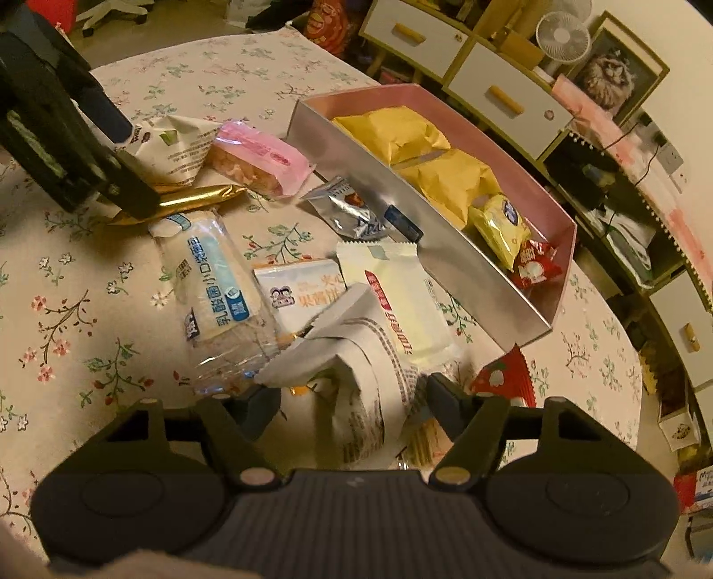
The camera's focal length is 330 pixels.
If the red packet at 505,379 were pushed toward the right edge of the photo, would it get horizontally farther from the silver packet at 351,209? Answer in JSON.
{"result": "yes"}
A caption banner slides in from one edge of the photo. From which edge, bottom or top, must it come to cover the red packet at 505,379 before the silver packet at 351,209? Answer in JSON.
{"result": "bottom"}
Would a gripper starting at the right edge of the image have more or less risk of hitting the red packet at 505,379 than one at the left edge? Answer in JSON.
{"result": "more"}
